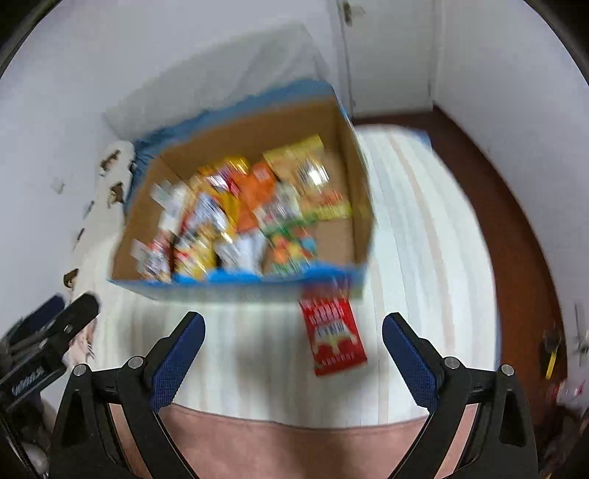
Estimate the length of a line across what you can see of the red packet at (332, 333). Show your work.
Real size ≈ 5.8 cm
Edges: (308, 339), (357, 328)
Size in pixels = √((357 − 308)² + (339 − 328)²) = 50 px
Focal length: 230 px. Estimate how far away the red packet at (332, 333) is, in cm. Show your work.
Depth = focal length × real size / size in pixels = 230 × 5.8 / 50 = 26.7 cm
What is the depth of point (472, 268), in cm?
22.3
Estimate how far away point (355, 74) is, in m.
1.277
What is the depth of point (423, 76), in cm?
123.6
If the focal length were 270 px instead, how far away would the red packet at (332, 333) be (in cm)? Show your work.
Depth = focal length × real size / size in pixels = 270 × 5.8 / 50 = 31.3 cm
